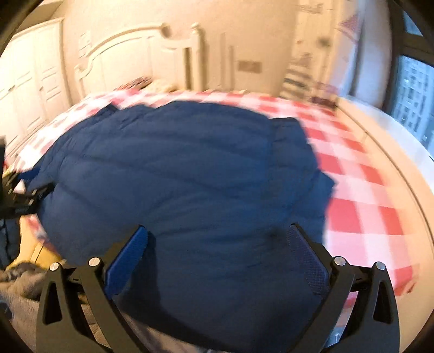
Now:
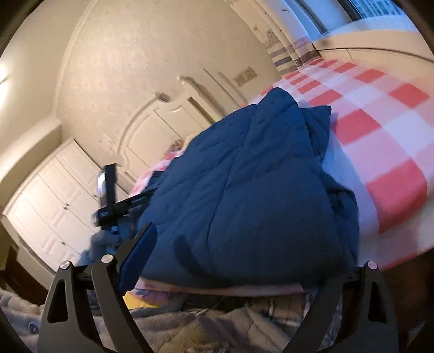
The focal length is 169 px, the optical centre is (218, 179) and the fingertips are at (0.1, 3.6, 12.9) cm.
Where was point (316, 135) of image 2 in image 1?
[317, 198]
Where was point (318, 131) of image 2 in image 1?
[319, 196]
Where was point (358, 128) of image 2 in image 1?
[346, 220]
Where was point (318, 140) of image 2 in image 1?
[317, 205]
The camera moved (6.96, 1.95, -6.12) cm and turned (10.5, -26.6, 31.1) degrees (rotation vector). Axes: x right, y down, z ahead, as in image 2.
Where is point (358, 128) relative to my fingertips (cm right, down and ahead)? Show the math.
Same point in image 1: (346, 220)
Lens distortion: too large to triangulate
Depth by eye ≈ 12.7 cm
Right of the camera ≈ 14.9 cm
Down from the camera ≈ -5.4 cm
Offset = (right, down, depth) - fingertips = (14.9, -5.4, 12.7) - (0.1, 3.6, 12.9) = (14.8, -9.0, -0.2) cm
If I closed now, would that point be between the fingertips? no
